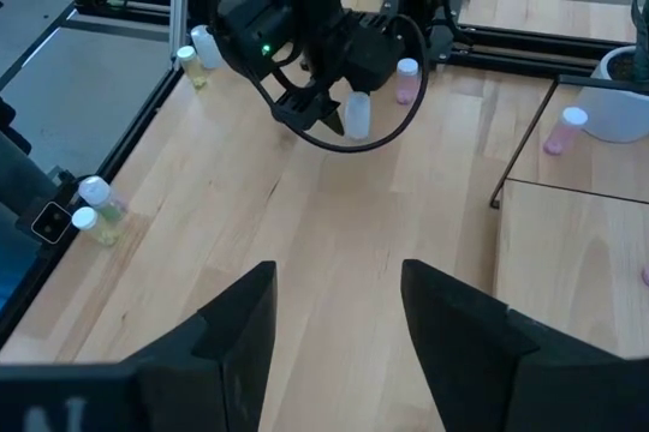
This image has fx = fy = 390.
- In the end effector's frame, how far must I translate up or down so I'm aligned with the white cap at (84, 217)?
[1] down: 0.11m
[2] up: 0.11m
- 1
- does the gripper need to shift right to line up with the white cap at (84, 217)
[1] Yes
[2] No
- 2
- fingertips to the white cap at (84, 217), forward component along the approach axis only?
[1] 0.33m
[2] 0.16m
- 1
